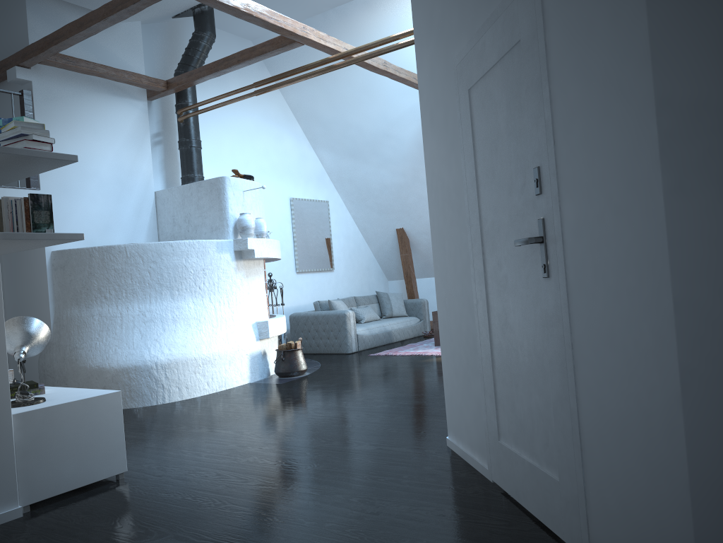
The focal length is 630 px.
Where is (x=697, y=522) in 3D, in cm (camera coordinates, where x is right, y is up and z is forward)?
(84, -63, 157)

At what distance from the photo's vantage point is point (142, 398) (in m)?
5.95

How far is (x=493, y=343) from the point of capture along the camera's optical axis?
2.89m

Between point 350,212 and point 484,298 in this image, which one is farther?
point 350,212

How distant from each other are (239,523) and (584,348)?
1.71 m

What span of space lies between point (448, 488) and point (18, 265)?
572 centimetres

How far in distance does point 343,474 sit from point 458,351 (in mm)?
904

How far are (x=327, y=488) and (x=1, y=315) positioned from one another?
185 cm

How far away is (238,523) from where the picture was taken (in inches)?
110

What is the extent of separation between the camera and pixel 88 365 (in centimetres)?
603

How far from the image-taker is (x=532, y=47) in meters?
2.23

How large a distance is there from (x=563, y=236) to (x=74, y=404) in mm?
2726

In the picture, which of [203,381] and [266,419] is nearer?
[266,419]

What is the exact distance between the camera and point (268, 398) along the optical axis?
584cm

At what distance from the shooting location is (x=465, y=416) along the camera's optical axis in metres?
3.39

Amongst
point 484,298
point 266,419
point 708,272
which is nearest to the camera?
point 708,272

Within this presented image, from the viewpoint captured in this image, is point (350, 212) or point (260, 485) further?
point (350, 212)

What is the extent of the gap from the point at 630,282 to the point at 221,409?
172 inches

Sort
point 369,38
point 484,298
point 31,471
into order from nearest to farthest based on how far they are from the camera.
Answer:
point 484,298, point 31,471, point 369,38

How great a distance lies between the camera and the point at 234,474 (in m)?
3.52

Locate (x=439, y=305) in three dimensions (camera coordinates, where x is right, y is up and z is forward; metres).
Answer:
(0.46, -0.20, 3.70)

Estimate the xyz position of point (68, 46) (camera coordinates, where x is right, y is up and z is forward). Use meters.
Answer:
(-2.81, 2.16, 6.00)

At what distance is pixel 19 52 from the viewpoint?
6326 millimetres
